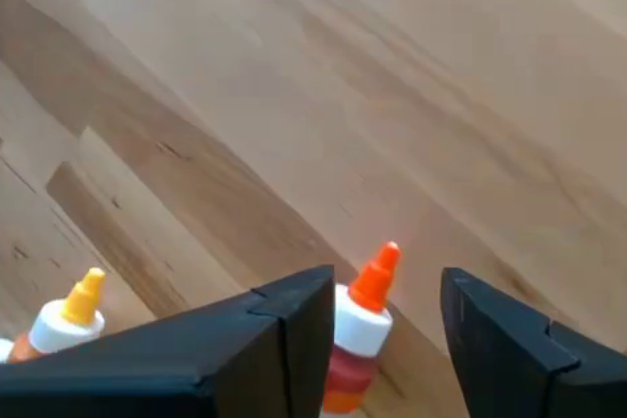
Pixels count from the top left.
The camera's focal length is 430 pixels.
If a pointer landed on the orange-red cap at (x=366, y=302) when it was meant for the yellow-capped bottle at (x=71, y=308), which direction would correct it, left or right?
Left.
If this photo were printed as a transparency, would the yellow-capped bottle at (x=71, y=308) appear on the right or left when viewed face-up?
Left.
